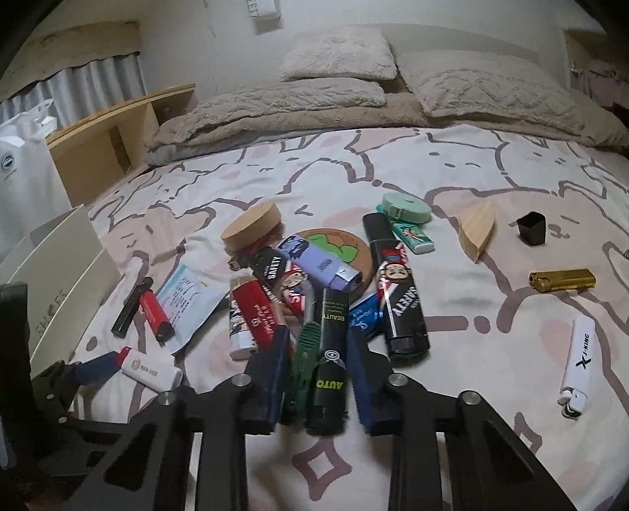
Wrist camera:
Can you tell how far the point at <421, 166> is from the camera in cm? 32.6 cm
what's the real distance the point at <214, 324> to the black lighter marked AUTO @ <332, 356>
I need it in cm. 10.1 cm
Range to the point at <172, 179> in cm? 53.3 cm
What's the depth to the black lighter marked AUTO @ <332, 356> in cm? 11.8 cm
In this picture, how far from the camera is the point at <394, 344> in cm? 12.0 cm
